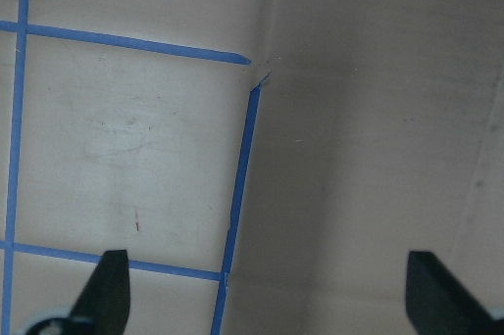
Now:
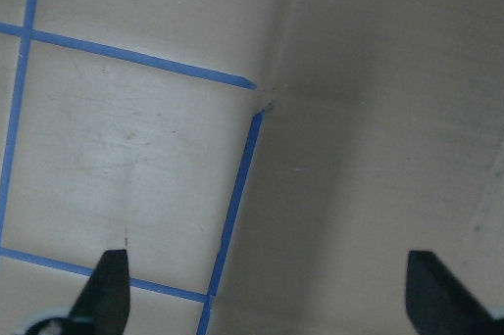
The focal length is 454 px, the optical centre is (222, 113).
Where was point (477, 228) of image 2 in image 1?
[478, 183]
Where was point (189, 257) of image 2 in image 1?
[200, 236]
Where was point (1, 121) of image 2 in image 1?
[4, 118]
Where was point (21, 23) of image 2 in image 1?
[15, 19]
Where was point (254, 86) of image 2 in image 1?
[249, 61]
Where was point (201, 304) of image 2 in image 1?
[216, 282]
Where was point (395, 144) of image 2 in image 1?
[392, 107]
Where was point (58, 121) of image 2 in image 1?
[60, 113]
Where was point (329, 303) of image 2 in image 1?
[341, 269]
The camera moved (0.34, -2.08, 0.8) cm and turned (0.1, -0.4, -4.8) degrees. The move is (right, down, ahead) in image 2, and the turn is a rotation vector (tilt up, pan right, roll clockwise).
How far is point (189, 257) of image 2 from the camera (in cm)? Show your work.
Same point in image 1: (200, 236)
Lens distortion: small
Without the rotation = (200, 236) rotated by (-0.1, 0.4, 4.8) degrees = (193, 235)
Disparity in y = 235 - 257 = -22 px
Pixels from centre = 235 - 113 = 122 px
Depth = (focal length * move down - pixels from centre * move ahead) / disparity = (454 * (-2.08) - 122 * 0.8) / (-22) = (-944.32 - 97.6) / (-22) = -1041.92 / (-22) = 47.4 cm
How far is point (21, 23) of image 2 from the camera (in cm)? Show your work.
Same point in image 1: (15, 19)
Lens distortion: small
Without the rotation = (15, 19) rotated by (-0.1, 0.4, 4.8) degrees = (27, 3)
Disparity in y = 3 - 23 = -20 px
Pixels from centre = 3 - 113 = -110 px
Depth = (focal length * move down - pixels from centre * move ahead) / disparity = (454 * (-2.08) - (-110) * 0.8) / (-20) = (-944.32 - (-88)) / (-20) = -856.32 / (-20) = 42.8 cm
